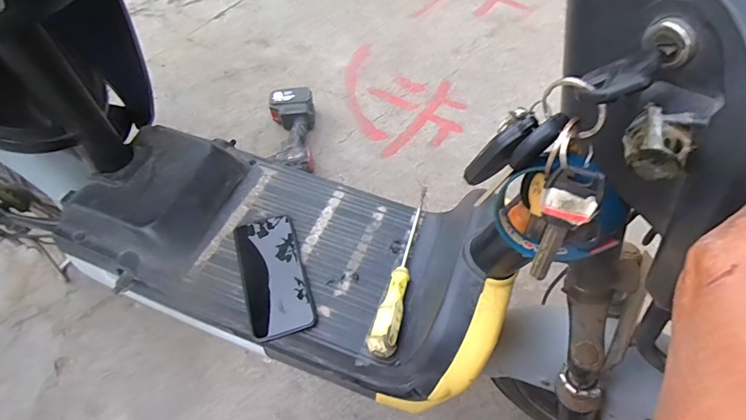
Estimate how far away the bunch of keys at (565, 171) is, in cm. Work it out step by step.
Edges: (464, 180), (663, 54)
Real span across the line of sight ≈ 10.8 cm
Span in pixels = √((663 - 464)² + (180 - 54)²) = 236 px
Focal length ≈ 420 px
Depth = focal length × real span / span in pixels = 420 × 10.8 / 236 = 19.2 cm
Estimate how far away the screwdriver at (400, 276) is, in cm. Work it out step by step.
Edges: (423, 185), (386, 358)
Real span across the line of sight ≈ 22.8 cm
Span in pixels = √((423 - 386)² + (358 - 185)²) = 177 px
Depth = focal length × real span / span in pixels = 420 × 22.8 / 177 = 54.1 cm
